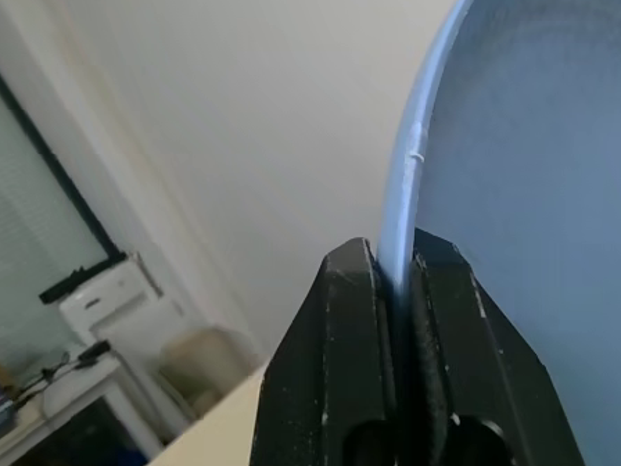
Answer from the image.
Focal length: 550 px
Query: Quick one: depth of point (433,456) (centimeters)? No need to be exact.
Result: 6 centimeters
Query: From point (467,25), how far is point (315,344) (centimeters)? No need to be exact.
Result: 8 centimeters
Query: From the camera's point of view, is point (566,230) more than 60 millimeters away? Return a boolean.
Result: True
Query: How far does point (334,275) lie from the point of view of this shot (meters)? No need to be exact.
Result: 0.08 meters
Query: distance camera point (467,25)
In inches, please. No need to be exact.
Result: 4 inches
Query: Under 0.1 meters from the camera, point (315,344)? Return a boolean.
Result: True
